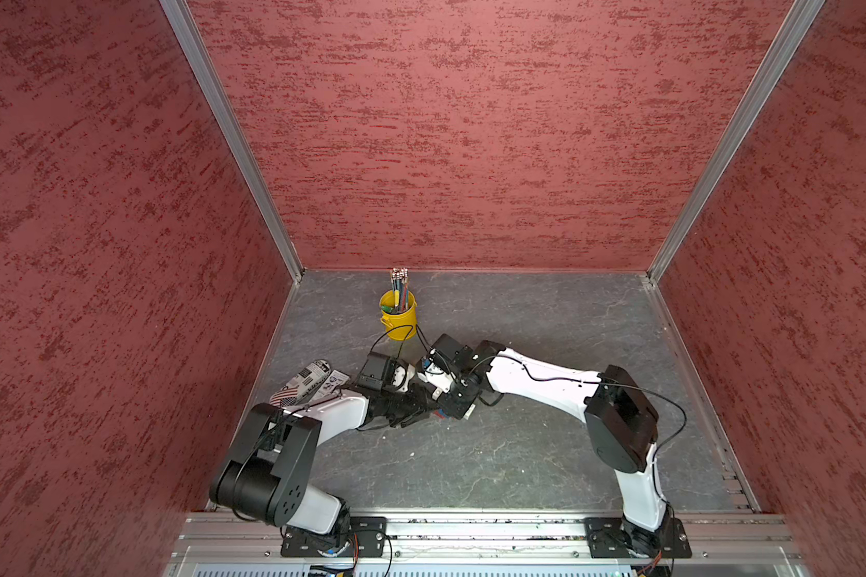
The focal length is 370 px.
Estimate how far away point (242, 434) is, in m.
0.472
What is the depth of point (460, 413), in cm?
77.8
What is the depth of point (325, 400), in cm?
58.8
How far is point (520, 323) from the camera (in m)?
1.105
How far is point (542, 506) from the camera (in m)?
0.796
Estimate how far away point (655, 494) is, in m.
0.600
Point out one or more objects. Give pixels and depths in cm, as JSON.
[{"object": "aluminium front rail", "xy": [417, 540], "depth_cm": 76.8}, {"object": "coloured pencils bundle", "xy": [400, 283], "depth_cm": 97.7}]
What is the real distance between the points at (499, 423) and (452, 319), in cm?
34.4
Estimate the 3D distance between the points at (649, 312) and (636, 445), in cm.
73.4
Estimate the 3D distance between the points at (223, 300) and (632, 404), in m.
0.895
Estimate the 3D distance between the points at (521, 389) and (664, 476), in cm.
49.9
